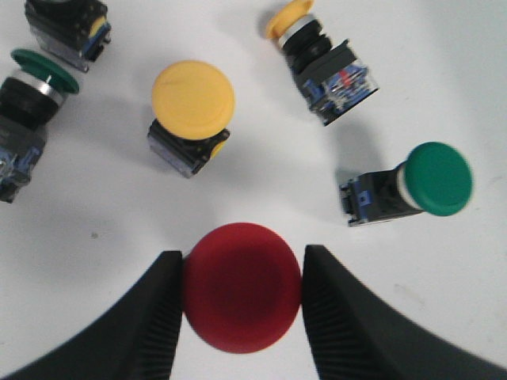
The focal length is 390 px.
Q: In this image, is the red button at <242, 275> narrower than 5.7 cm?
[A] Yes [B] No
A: A
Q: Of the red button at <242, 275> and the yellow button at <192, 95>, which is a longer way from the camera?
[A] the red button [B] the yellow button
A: B
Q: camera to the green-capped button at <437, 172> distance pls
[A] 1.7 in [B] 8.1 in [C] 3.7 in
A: B
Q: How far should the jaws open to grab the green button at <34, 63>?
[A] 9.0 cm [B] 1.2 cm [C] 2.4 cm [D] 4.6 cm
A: B
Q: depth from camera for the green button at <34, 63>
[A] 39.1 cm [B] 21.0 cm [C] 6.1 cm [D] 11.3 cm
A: B
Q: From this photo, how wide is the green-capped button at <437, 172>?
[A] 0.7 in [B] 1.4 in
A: B
